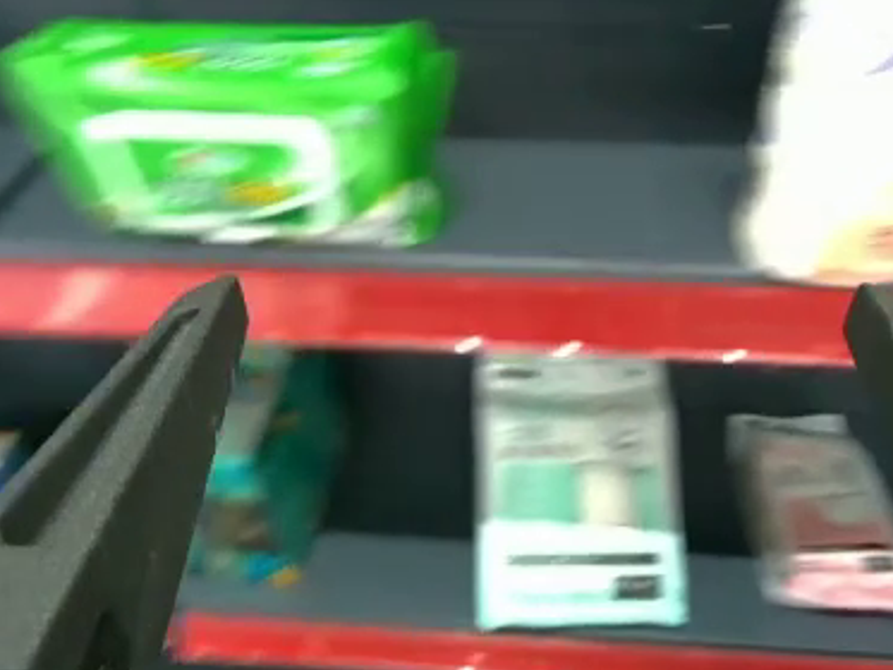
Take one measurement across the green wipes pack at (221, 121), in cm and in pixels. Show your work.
True size ≈ 10.8 cm
Edges: (220, 240), (223, 25)
Apparent size = √((223 - 220)² + (240 - 25)²) = 215 px
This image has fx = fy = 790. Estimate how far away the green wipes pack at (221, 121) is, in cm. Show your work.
Distance = focal length × true size / apparent size = 790 × 10.8 / 215 = 39.7 cm
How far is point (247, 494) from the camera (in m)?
0.604
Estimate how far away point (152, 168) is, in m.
0.385
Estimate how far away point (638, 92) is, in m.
0.554
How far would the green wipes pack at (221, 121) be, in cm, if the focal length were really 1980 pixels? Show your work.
Distance = focal length × true size / apparent size = 1980 × 10.8 / 215 = 99.5 cm
